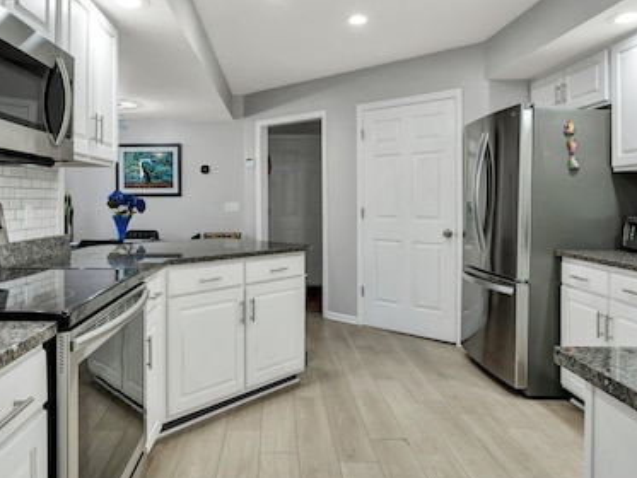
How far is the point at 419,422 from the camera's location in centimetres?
267

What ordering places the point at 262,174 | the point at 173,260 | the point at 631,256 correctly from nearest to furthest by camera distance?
the point at 173,260 → the point at 631,256 → the point at 262,174

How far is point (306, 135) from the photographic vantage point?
6.66 m

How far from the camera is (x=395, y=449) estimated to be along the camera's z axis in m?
2.37

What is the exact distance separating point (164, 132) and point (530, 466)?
488cm

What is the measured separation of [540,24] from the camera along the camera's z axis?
3143mm

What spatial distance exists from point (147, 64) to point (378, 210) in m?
2.32

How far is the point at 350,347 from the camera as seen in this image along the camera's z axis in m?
3.99

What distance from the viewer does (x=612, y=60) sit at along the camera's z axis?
10.1 ft

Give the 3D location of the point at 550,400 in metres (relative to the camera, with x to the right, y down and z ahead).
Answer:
(1.32, 0.92, 3.04)

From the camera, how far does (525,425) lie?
8.80ft

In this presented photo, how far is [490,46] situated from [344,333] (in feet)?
8.54

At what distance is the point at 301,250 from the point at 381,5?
1650mm

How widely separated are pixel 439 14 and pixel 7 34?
2.76m

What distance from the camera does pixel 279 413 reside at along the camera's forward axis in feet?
8.87

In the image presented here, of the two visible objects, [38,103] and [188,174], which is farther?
[188,174]

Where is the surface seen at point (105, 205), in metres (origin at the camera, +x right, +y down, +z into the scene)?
(-2.52, -0.39, 5.58)

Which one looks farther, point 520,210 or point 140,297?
point 520,210

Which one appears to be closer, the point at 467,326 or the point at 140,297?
the point at 140,297

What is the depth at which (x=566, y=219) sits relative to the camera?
3030 mm

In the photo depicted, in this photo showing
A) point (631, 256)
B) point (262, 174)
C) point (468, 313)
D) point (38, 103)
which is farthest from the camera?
point (262, 174)

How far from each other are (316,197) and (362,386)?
3.89m

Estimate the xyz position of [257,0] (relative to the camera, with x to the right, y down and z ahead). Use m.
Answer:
(-0.39, -1.48, 2.96)
